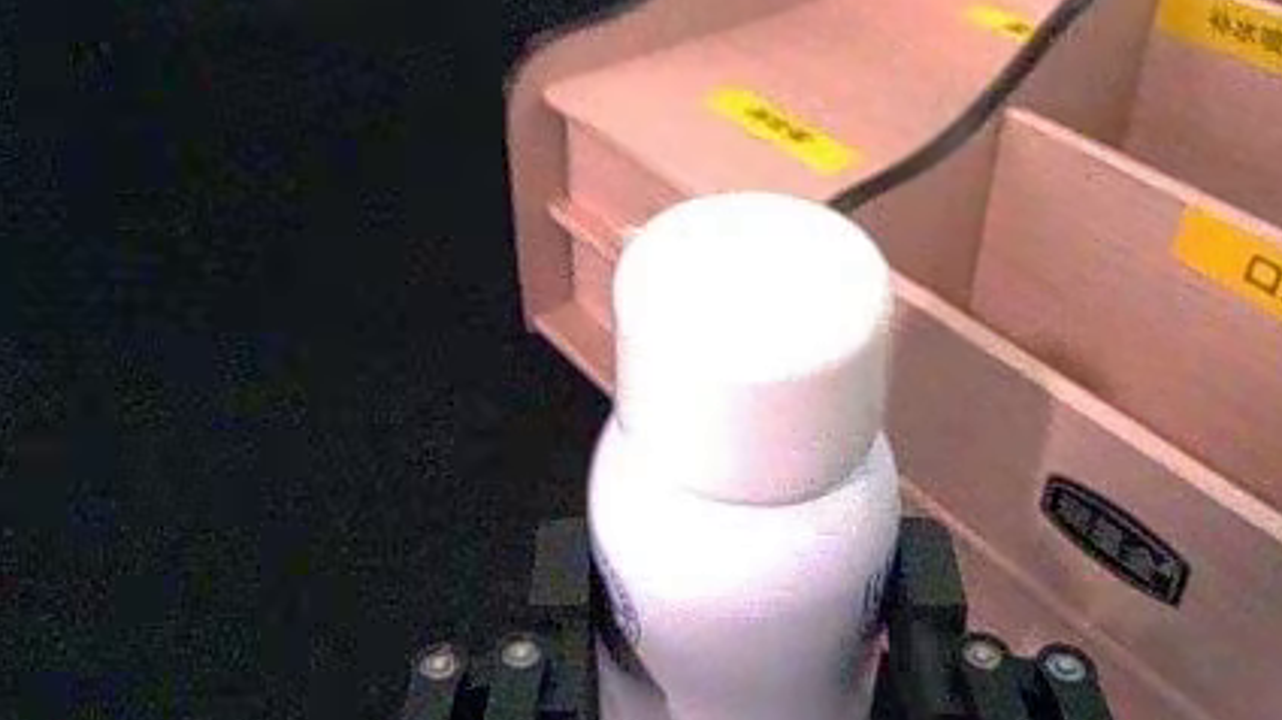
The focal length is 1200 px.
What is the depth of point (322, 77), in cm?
51.7
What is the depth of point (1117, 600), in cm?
22.2
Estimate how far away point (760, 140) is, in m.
0.309
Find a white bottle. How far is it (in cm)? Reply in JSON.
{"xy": [745, 473], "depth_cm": 13.3}
